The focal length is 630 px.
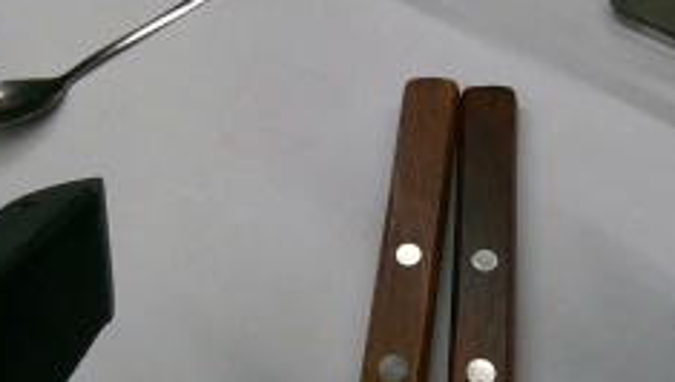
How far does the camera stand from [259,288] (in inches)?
6.17

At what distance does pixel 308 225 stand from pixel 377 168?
2.6 cm

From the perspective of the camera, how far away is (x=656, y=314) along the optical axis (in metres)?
0.139

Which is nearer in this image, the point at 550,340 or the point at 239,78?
the point at 550,340

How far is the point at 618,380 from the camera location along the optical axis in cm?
13.2

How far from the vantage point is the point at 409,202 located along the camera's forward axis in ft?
0.503

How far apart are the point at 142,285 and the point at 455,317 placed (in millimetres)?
80

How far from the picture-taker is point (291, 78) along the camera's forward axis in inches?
8.09

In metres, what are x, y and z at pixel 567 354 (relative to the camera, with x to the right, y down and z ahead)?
(0.050, 0.035, 0.137)

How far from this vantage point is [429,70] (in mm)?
199

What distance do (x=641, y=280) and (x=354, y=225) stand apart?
0.070m

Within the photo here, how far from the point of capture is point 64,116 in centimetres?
20.9

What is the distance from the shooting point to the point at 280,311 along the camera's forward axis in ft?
0.500

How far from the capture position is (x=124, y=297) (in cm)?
16.0

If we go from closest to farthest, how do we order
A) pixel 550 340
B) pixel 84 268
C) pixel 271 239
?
1. pixel 84 268
2. pixel 550 340
3. pixel 271 239

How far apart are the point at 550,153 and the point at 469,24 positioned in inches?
2.47

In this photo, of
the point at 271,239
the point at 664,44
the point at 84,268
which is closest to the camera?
the point at 84,268

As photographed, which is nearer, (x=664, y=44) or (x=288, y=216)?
(x=288, y=216)

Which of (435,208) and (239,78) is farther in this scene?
(239,78)

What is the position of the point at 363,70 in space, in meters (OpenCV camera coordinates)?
(0.008, -0.040, 0.204)

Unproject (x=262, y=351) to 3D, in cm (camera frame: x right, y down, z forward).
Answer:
(-1.7, 3.7, 14.6)

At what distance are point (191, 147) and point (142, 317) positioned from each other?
0.057m

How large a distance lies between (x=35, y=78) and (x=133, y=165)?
2.29 inches
